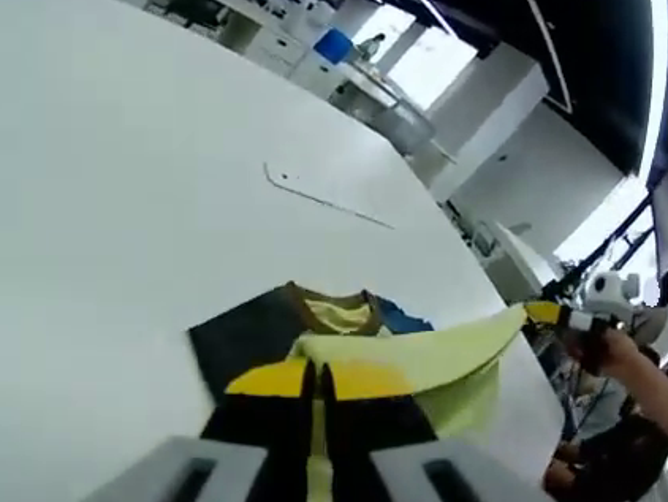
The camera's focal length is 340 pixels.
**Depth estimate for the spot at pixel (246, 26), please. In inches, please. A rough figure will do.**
~80 inches.

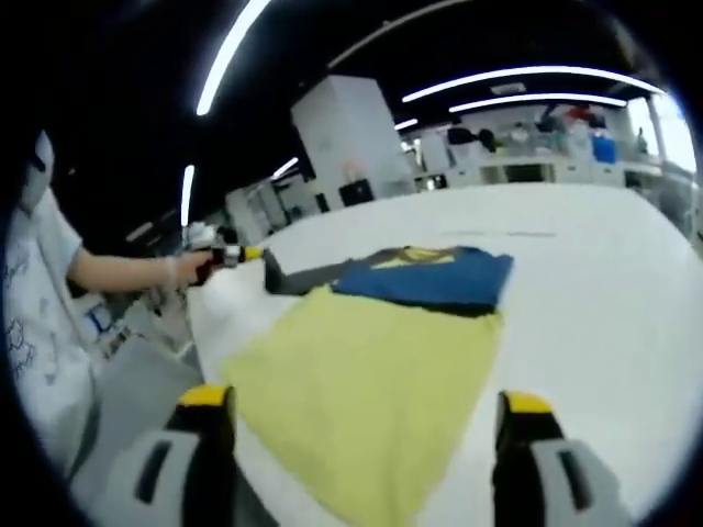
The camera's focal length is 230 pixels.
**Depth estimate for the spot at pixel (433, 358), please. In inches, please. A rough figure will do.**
~9 inches.

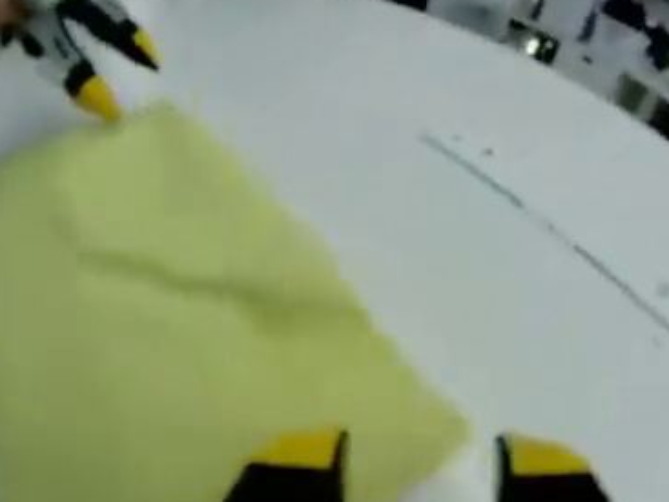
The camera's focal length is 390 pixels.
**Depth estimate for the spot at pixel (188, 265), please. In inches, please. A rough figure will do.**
~8 inches.

